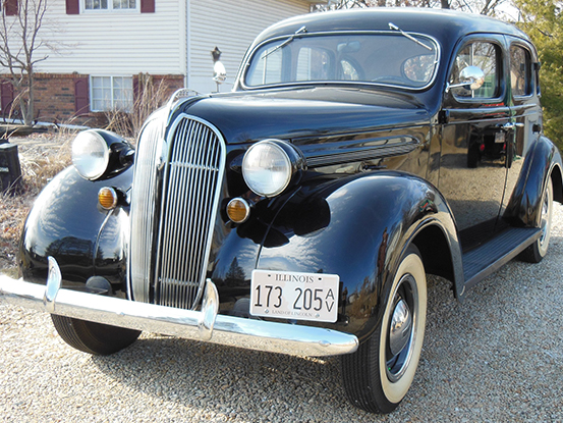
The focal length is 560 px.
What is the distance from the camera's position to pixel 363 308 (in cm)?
214

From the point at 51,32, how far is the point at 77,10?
3.46ft

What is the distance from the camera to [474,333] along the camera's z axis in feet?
11.2

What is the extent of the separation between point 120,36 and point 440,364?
46.5 ft

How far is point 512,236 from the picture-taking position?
4130mm

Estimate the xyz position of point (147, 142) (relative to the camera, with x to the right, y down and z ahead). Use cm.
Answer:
(-60, -31, 250)

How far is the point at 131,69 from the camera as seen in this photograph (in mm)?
15004

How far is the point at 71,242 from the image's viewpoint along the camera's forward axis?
2630 mm

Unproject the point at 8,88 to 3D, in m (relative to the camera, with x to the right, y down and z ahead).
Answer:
(-7.95, -3.59, 16.29)

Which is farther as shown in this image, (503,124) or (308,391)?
(503,124)

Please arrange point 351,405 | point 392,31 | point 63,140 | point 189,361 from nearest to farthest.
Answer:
point 351,405
point 189,361
point 392,31
point 63,140

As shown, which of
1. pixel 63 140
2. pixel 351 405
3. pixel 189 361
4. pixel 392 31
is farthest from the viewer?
pixel 63 140

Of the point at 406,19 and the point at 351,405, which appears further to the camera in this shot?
the point at 406,19

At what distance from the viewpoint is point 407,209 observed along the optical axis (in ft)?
7.90

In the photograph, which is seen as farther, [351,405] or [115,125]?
[115,125]

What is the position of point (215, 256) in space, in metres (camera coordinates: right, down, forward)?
(-0.27, 0.18, 2.31)

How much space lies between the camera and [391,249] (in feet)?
7.43

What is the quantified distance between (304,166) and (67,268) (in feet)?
3.93

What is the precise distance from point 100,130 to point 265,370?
1499 mm

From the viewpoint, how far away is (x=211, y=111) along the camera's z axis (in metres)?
2.47

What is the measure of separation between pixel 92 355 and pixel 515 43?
3.80 meters

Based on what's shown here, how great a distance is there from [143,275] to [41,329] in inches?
55.1

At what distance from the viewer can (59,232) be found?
105 inches
